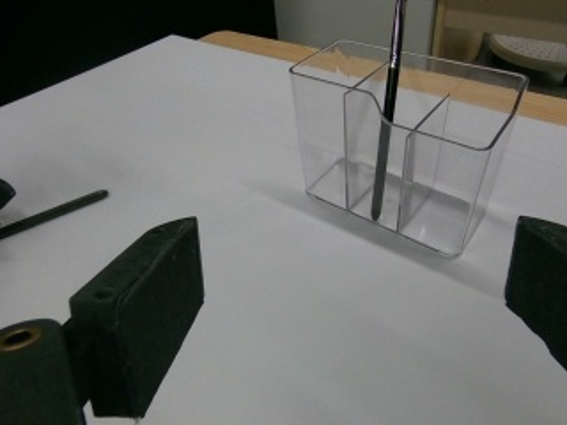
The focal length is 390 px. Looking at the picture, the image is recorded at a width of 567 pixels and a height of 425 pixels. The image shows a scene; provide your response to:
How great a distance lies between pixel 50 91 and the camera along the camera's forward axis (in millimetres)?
515

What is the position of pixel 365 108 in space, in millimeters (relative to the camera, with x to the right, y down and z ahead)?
(47, -59, 214)

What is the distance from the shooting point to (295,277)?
0.248 meters

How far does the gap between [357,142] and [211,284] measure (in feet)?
0.425

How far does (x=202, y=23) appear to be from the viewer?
144.7 cm

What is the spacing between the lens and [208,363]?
21.4cm

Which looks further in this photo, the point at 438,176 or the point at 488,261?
the point at 488,261

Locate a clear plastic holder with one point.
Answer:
(442, 169)

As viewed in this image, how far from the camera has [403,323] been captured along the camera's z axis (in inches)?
8.41

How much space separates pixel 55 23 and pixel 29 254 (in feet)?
3.412

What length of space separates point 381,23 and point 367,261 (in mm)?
1417

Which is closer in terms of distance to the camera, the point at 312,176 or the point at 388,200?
the point at 388,200

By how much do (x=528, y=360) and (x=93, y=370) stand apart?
8.08 inches

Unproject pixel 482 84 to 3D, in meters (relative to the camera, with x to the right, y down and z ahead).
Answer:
(0.119, -0.077, 0.218)

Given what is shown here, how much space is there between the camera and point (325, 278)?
24.4 centimetres

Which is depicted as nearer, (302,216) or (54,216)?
(302,216)

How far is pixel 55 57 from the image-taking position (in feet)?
3.653

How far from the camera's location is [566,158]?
0.296 m
